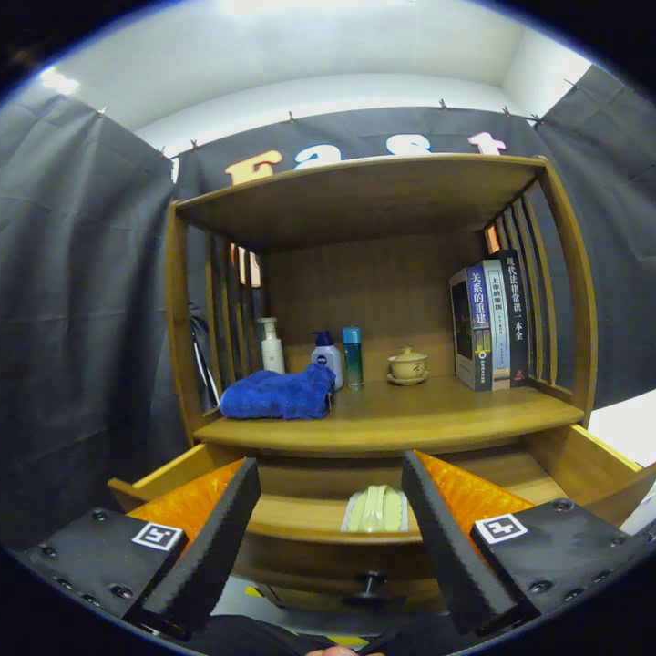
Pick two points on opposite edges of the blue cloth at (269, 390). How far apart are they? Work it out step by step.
Actual size ≈ 16.2 cm
Edges: (226, 390), (331, 390)
Size in pixels = 331 − 226 = 105 px
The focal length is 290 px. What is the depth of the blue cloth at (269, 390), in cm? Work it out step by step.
Distance = focal length × actual size / size in pixels = 290 × 16.2 / 105 = 44.7 cm
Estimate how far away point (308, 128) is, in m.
1.029
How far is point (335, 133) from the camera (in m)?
1.012
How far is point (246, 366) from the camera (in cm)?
56.5
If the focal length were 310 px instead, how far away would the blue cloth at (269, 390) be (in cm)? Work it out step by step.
Distance = focal length × actual size / size in pixels = 310 × 16.2 / 105 = 47.8 cm
